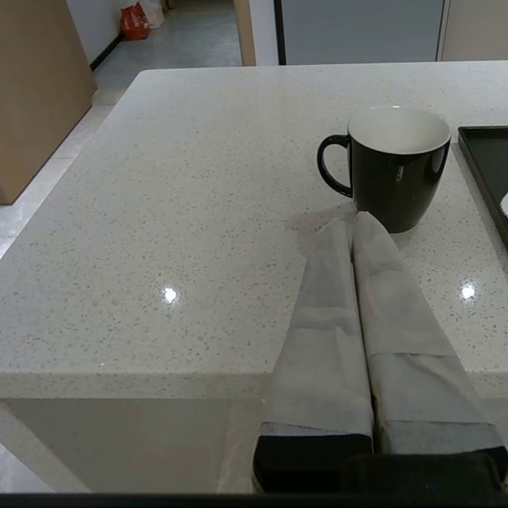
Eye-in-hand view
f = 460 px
[INFO] the mug width (real): 9.7 centimetres
[INFO] the mug camera depth: 38.4 centimetres
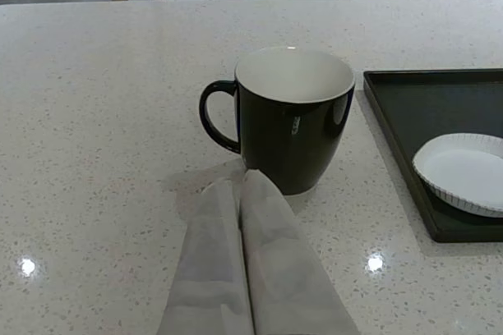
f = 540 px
[INFO] the mug camera depth: 38.3 centimetres
